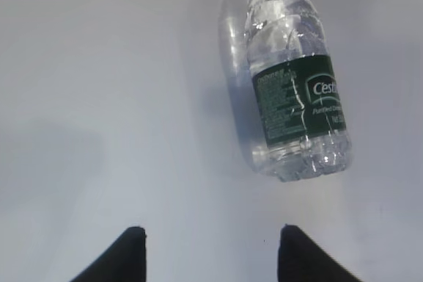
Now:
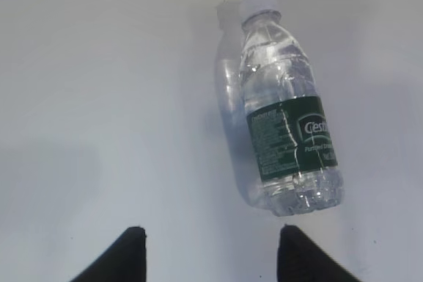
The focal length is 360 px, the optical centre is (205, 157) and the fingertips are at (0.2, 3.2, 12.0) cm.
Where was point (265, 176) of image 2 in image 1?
[271, 140]
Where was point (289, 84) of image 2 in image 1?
[298, 42]
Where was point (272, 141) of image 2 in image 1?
[278, 103]
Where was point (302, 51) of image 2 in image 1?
[312, 6]
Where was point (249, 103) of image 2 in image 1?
[255, 64]
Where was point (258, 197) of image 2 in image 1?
[263, 162]
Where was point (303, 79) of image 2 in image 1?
[313, 36]
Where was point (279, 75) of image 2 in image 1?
[287, 33]
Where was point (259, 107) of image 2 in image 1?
[265, 68]
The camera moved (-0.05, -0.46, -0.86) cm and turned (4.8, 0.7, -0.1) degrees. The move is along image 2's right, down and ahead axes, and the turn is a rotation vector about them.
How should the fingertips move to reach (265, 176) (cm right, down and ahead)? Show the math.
Same point in image 1: (271, 140)
Lens distortion: small
Corrected for the turn = (271, 140) rotated by (-4.8, -0.7, 0.1) degrees = (266, 170)
Shift in y = 170 − 176 = -6 px, too small to triangulate
Estimated depth ≈ 27.4 cm
Right of the camera = (x − centre x) × depth / focal length = (265 − 205) × 27.4 / 360 = 4.6 cm
Down from the camera = (y − centre y) × depth / focal length = (176 − 157) × 27.4 / 360 = 1.4 cm
Offset = (right, down, depth) − fingertips = (4.6, 1.4, 27.4) − (0.2, 3.2, 12.0) = (4.4, -1.8, 15.4) cm
If I closed now, would that point be between the fingertips? no
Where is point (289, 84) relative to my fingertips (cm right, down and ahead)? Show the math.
Same point in image 1: (298, 42)
Lens distortion: small
Corrected for the turn = (298, 42) rotated by (-4.8, -0.7, 0.1) degrees = (291, 75)
Shift in y = 75 − 84 = -9 px, too small to triangulate
Estimated depth ≈ 26.7 cm
Right of the camera = (x − centre x) × depth / focal length = (289 − 205) × 26.7 / 360 = 6.2 cm
Down from the camera = (y − centre y) × depth / focal length = (84 − 157) × 26.7 / 360 = -5.4 cm
Offset = (right, down, depth) − fingertips = (6.2, -5.4, 26.7) − (0.2, 3.2, 12.0) = (6.0, -8.6, 14.7) cm
If I closed now, would that point be between the fingertips? no
